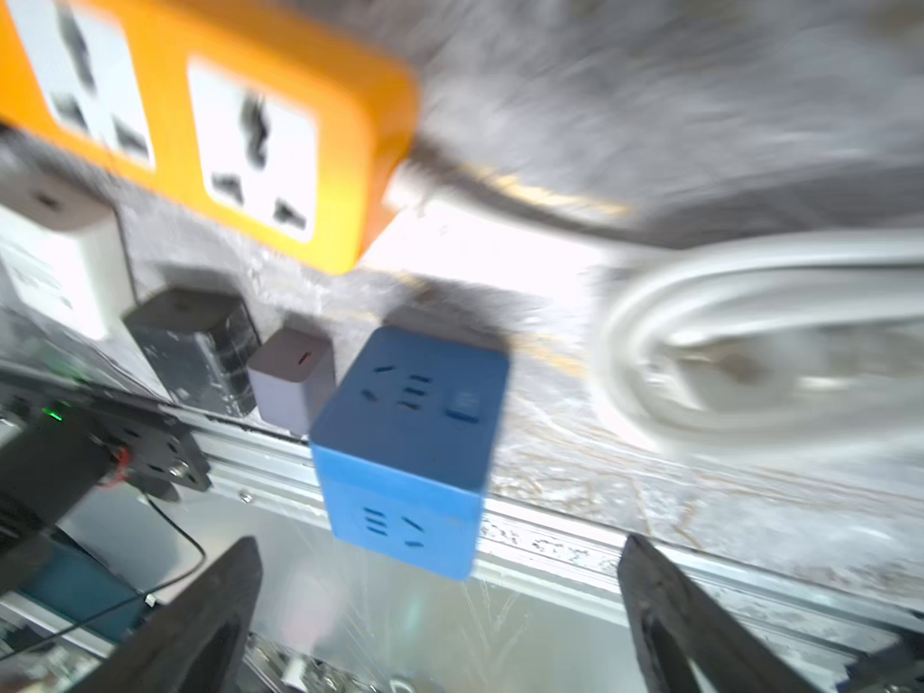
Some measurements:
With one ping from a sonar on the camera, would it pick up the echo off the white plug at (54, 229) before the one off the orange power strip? no
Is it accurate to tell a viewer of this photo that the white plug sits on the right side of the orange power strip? no
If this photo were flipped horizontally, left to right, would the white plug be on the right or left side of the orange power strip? right
